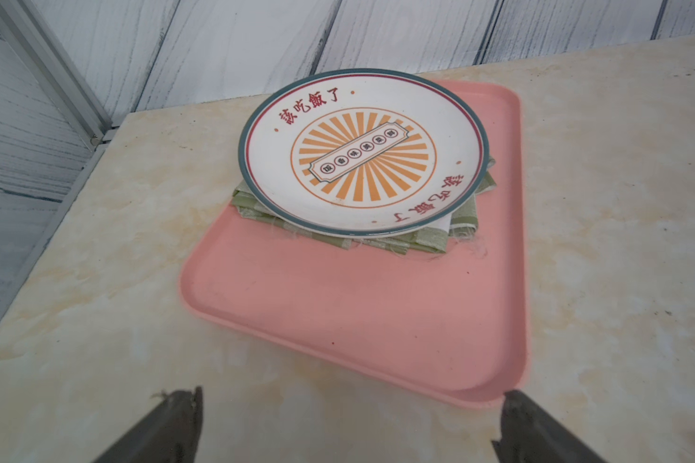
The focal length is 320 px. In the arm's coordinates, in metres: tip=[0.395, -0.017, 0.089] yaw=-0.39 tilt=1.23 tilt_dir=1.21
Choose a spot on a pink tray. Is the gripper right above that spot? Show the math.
Pink tray: pixel (421, 319)
Going straight down, the gripper lands at: (348, 451)
Offset right in the picture ≈ 0.045 m
Offset up in the picture ≈ 0.061 m
Picture right, in the arm's axes = (cos(yaw), sin(yaw)) = (cos(-0.39), sin(-0.39)) = (0.925, -0.380)
Picture up, in the arm's axes = (-sin(yaw), cos(yaw)) = (0.380, 0.925)
Move = offset right · picture right + offset up · picture up = 0.045 · (0.925, -0.380) + 0.061 · (0.380, 0.925) = (0.065, 0.039) m
Target = tip + move = (0.395, -0.017) + (0.065, 0.039) = (0.460, 0.022) m
Length of the move = √(0.065² + 0.039²) = 0.076 m
Lined up (within 0.02 m)? 0.076 ≥ 0.02, so no
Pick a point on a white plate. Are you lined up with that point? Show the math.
White plate: pixel (364, 154)
Going straight down, the gripper lands at: (348, 451)
Offset right in the picture ≈ 0.020 m
Offset up in the picture ≈ 0.192 m
Picture right, in the arm's axes = (cos(yaw), sin(yaw)) = (cos(-0.39), sin(-0.39)) = (0.925, -0.380)
Picture up, in the arm's axes = (-sin(yaw), cos(yaw)) = (0.380, 0.925)
Move = offset right · picture right + offset up · picture up = 0.020 · (0.925, -0.380) + 0.192 · (0.380, 0.925) = (0.091, 0.170) m
Target = tip + move = (0.395, -0.017) + (0.091, 0.170) = (0.486, 0.153) m
Length of the move = √(0.091² + 0.170²) = 0.193 m
Lined up (within 0.02 m)? 0.193 ≥ 0.02, so no
